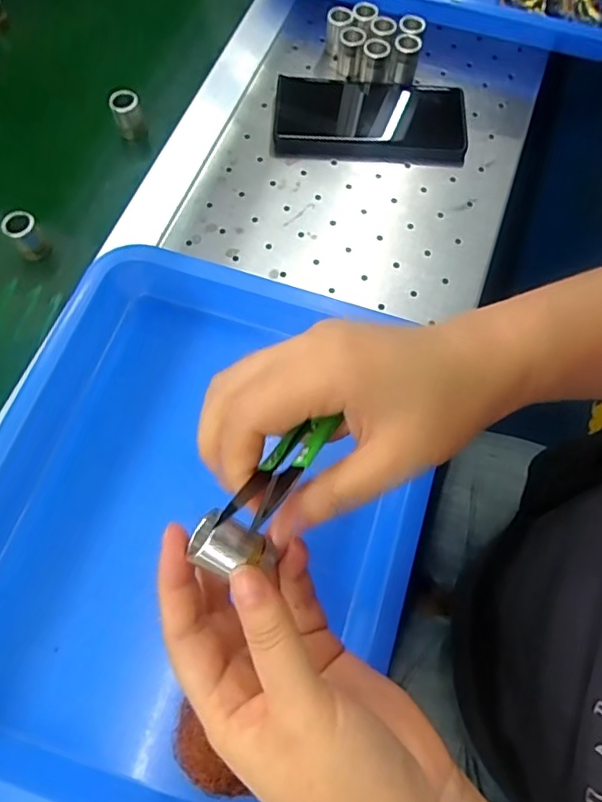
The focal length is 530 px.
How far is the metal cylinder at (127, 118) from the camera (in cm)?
45.1
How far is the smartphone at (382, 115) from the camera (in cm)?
45.3
